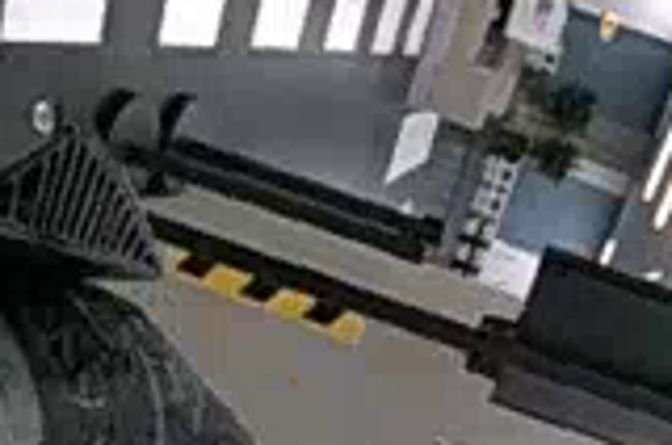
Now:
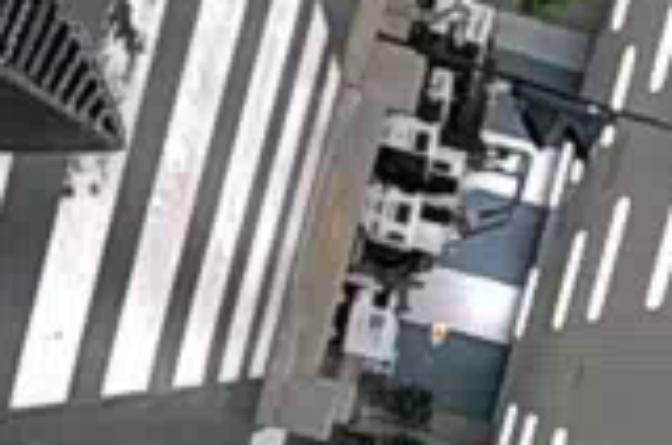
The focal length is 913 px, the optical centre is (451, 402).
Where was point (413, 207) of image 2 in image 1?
out of view
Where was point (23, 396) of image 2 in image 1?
[171, 33]
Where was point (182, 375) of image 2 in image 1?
[334, 38]
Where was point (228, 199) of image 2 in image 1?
out of view
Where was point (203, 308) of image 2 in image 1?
out of view
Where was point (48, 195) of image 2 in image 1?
out of view
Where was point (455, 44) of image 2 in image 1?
out of view
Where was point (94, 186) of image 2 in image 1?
out of view
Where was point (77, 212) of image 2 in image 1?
out of view
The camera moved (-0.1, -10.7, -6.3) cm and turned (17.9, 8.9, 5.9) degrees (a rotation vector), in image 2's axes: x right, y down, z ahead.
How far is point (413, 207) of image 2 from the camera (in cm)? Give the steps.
Same point in image 1: out of view, so can't triangulate
Depth by eye ≈ 917.4 cm
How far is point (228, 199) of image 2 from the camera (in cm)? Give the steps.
Same point in image 1: out of view, so can't triangulate
Depth by eye ≈ 418.7 cm
